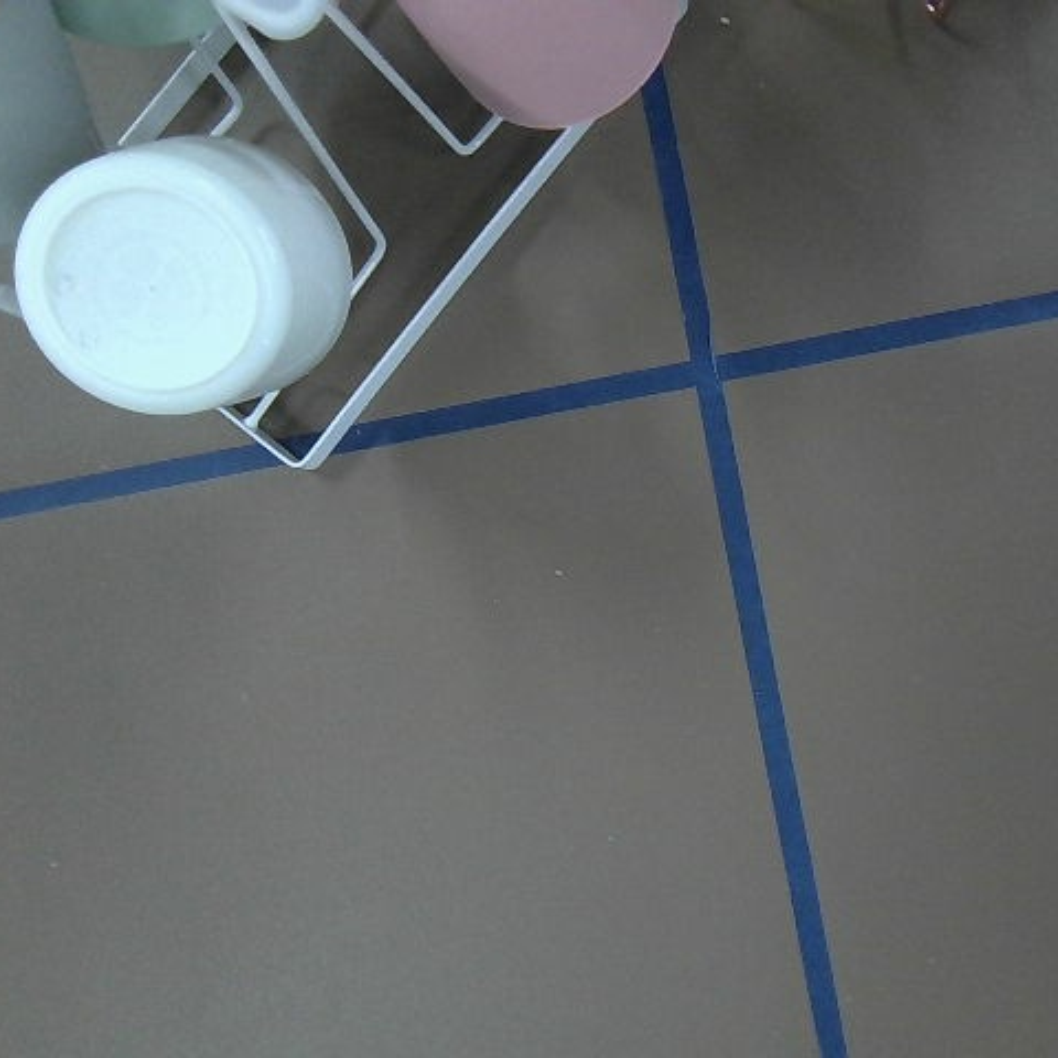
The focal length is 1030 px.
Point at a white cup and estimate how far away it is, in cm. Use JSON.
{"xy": [186, 276], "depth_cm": 22.8}
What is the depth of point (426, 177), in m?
0.383
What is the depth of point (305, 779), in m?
0.386
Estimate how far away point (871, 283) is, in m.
0.377
